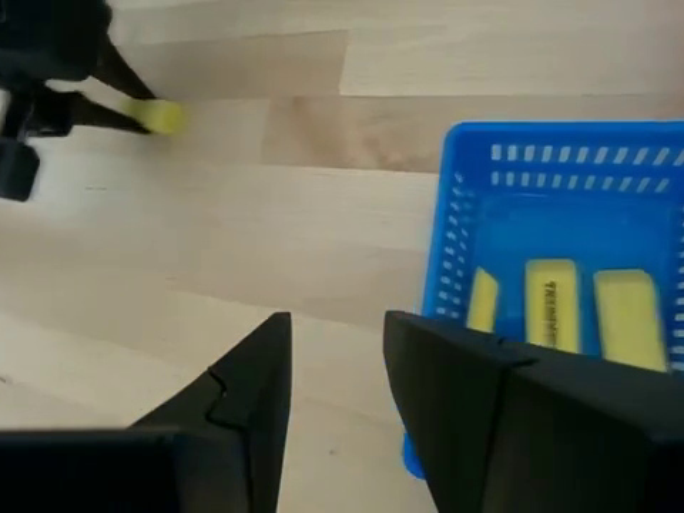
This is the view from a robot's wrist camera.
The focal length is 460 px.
Which has more distance from the camera: point x=451, y=160 or point x=188, y=241?
Answer:
point x=188, y=241
What's the z-distance of the blue tray at x=587, y=214 from the camera?
Answer:
23.9 centimeters
Report the point-to-point distance between point x=131, y=445 and the blue tray at x=587, y=214.
Answer:
24.9 centimeters
Point x=332, y=354 is how far from the camera?
Answer:
26.6 centimeters
